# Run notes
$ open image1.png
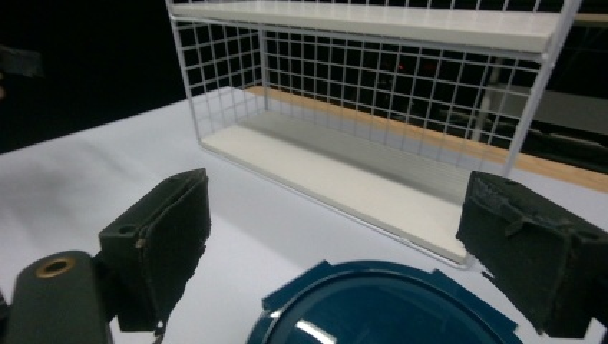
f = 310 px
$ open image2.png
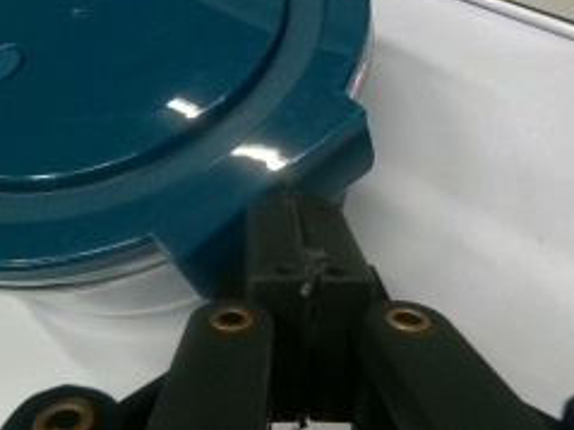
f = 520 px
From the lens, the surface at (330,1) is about 11.4 centimeters away.
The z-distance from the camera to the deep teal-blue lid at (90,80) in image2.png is 10.8 centimeters.
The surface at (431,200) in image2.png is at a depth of 17.6 centimeters.
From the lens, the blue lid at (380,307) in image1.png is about 18.2 centimeters away.
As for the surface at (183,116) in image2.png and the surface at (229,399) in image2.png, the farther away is the surface at (183,116) in image2.png.
